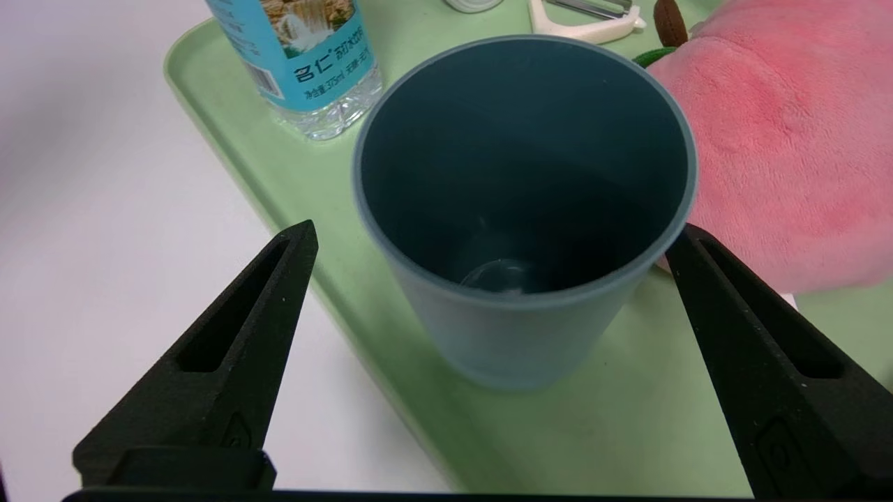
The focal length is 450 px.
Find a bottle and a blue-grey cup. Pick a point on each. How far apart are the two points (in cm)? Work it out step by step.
Bottle: pixel (298, 40), depth ≈ 19.4 cm
Blue-grey cup: pixel (525, 159), depth ≈ 14.6 cm
Offset across the image ≈ 10.8 cm
Depth offset = 19.4 - 14.6 = 4.8 cm
Total distance = √(offset across the image² + depth offset²) = √(10.8² + 4.8²) = 11.8 cm
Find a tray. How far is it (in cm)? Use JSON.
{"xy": [618, 433], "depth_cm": 16.4}
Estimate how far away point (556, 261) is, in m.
0.182
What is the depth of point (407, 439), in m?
0.172
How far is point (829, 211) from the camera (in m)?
0.133
